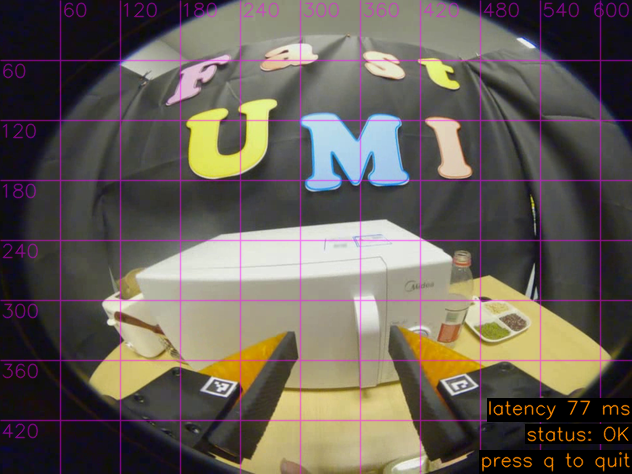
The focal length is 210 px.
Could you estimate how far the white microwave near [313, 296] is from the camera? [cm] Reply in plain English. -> The white microwave near [313, 296] sits about 20.6 centimeters away.
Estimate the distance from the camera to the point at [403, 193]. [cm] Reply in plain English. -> Looks like 69.6 centimeters.
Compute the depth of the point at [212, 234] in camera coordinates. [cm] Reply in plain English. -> The depth is 68.8 centimeters.
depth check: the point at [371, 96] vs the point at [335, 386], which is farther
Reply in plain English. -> The point at [371, 96] lies farther out.
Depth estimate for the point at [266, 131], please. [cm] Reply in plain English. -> 64.7 centimeters, roughly.
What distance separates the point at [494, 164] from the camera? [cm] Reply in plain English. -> Depth: 62.4 centimeters.
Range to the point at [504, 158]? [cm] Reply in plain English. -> 59.4 centimeters or so.
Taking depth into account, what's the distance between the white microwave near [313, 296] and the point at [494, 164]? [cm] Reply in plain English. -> I'd say 98.6 centimeters.
